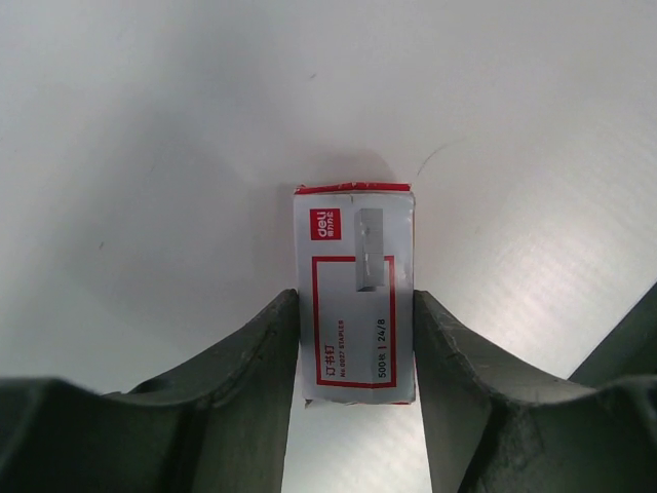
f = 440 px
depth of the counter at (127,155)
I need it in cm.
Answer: 16.4 centimetres.
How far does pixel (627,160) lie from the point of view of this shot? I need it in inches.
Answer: 5.6 inches.
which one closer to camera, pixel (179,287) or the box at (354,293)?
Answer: The box at (354,293).
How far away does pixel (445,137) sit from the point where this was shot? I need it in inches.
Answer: 5.9 inches.
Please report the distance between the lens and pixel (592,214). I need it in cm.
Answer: 14.5 centimetres.
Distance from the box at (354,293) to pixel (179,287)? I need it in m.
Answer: 0.069 metres.
